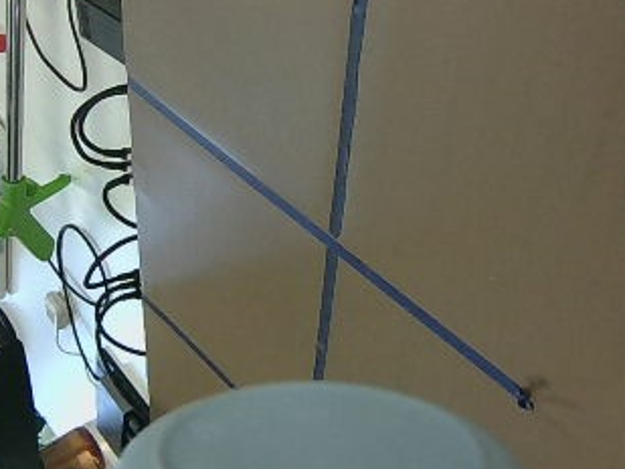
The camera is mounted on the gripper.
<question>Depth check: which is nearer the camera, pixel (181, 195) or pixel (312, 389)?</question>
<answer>pixel (312, 389)</answer>
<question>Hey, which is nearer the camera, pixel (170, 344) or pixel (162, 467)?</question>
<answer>pixel (162, 467)</answer>
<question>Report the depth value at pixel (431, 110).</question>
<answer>48.3 centimeters</answer>
